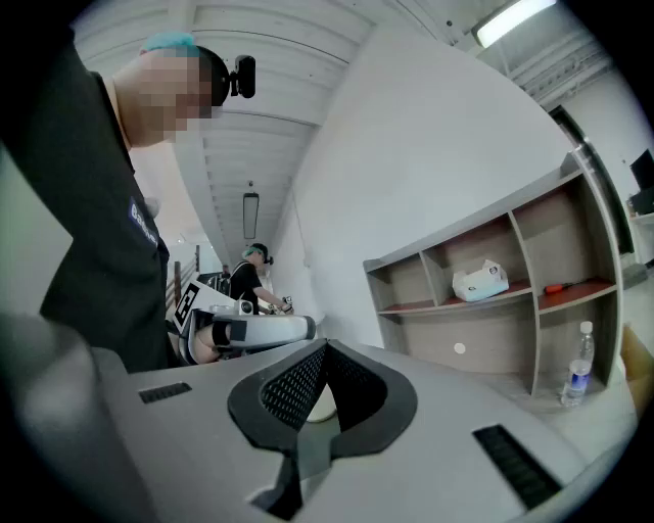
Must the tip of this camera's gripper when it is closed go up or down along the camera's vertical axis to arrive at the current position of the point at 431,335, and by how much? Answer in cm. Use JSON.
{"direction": "down", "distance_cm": 29.8}

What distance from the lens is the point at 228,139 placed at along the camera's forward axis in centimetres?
121.2

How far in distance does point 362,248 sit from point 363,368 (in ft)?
3.117

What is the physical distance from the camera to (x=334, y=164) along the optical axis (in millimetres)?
1156

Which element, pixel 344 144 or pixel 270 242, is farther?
pixel 270 242

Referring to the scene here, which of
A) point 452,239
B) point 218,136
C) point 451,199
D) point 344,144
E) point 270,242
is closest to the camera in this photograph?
point 452,239

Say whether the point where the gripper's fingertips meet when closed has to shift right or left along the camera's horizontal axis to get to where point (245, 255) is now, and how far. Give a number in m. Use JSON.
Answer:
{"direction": "left", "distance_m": 0.756}

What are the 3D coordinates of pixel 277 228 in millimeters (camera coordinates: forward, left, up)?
(3132, 1060, 676)

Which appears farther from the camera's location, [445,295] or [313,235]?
[313,235]

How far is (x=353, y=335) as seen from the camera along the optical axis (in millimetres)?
1155

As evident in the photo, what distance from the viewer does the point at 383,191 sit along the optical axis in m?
0.785

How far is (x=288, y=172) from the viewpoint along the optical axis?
1.911 metres

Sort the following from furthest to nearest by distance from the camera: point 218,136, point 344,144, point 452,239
point 218,136 > point 344,144 > point 452,239

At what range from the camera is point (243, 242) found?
11.254ft

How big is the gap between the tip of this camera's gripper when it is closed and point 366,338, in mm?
1087

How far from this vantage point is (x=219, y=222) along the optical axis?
2.464 metres

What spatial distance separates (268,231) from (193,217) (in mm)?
2938

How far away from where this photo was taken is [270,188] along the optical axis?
211.1cm

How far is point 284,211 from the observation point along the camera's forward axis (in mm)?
2510

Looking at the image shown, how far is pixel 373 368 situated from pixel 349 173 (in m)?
1.168

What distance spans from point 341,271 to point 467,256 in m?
0.870

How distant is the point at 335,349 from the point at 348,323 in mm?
1206

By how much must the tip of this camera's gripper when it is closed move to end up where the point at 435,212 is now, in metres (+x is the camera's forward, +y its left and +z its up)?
(0.449, -0.461, 0.252)

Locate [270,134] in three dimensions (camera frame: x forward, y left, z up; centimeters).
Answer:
(132.4, 61.4, 135.0)

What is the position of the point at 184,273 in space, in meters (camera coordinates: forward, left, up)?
(3.773, 4.455, -0.404)

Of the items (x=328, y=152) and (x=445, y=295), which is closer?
(x=445, y=295)

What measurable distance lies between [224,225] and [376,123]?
2959 mm
